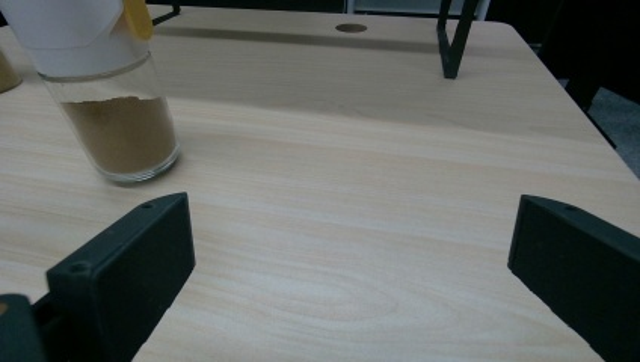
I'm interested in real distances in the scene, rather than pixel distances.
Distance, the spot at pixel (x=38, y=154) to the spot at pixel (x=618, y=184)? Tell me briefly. Best guess: 43 cm.
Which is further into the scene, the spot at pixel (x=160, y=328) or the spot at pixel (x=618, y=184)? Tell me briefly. It would be the spot at pixel (x=618, y=184).
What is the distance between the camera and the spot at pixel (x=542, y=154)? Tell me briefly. That's 26 cm.
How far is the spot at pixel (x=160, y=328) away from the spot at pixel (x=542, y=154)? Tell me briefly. ~29 cm
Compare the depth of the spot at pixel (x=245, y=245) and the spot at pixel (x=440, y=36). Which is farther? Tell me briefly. It's the spot at pixel (x=440, y=36).
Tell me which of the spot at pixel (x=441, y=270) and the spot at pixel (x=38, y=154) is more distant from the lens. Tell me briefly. The spot at pixel (x=38, y=154) is more distant.
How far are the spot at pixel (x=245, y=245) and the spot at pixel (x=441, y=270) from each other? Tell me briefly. About 11 cm, straight-line.
